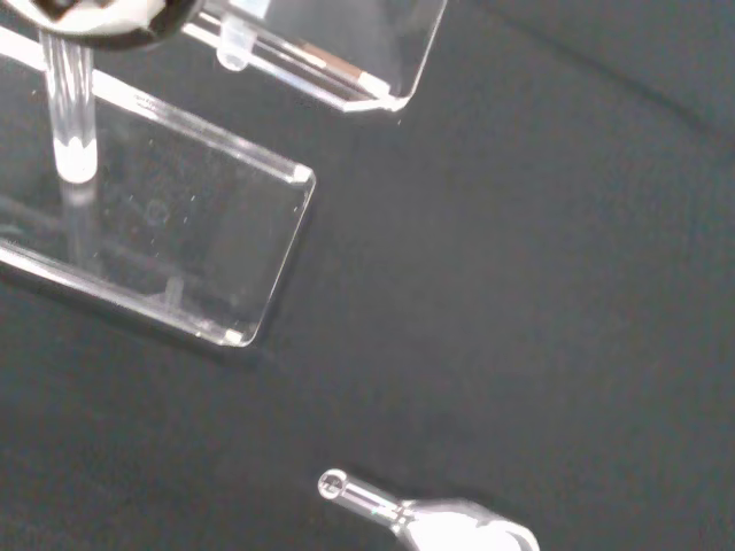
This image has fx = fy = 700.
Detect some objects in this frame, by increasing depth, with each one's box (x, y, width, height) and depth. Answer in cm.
- clear plastic tray: [184, 0, 263, 111], 15.8 cm
- clear glass flask: [318, 469, 222, 82], 32.0 cm
- clear plastic tray: [0, 28, 315, 319], 32.7 cm

